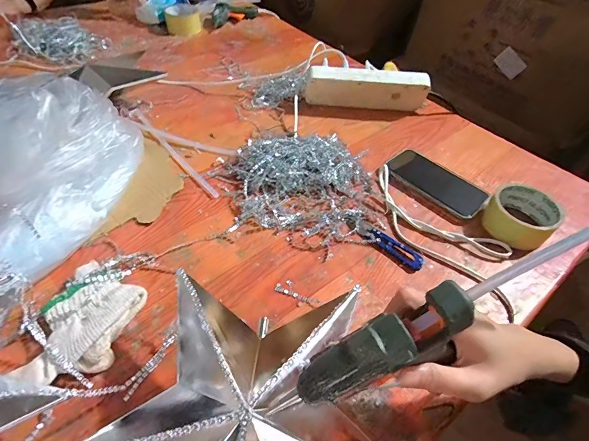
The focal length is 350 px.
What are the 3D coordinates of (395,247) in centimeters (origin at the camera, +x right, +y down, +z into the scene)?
(13.1, 3.5, 44.9)

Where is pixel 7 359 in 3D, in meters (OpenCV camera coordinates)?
(-0.277, 0.134, 0.333)

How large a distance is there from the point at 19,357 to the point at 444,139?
27.60 inches

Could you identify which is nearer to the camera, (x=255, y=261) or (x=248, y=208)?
(x=255, y=261)

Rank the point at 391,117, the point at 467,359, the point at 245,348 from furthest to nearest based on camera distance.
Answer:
the point at 391,117 → the point at 245,348 → the point at 467,359

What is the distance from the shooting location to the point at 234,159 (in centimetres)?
54.2

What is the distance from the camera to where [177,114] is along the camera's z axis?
0.629 m

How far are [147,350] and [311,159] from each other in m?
0.332

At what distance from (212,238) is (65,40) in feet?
2.102

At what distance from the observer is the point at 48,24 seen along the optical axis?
30.38 inches

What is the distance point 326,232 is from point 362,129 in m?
0.283

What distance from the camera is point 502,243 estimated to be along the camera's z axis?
46.6 cm

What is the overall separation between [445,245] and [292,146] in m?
0.269

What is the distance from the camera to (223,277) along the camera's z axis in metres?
0.404

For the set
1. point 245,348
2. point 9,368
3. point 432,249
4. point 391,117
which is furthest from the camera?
point 391,117

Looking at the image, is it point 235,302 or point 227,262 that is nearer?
point 235,302

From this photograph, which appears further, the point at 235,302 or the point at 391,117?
the point at 391,117

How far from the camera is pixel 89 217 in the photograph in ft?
1.376

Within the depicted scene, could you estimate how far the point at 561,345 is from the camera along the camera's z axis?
0.285 metres

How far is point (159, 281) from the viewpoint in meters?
0.400

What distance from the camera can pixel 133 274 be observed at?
396mm

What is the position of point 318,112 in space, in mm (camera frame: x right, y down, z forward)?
(46, -208, 666)

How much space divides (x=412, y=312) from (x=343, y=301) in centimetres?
8.4
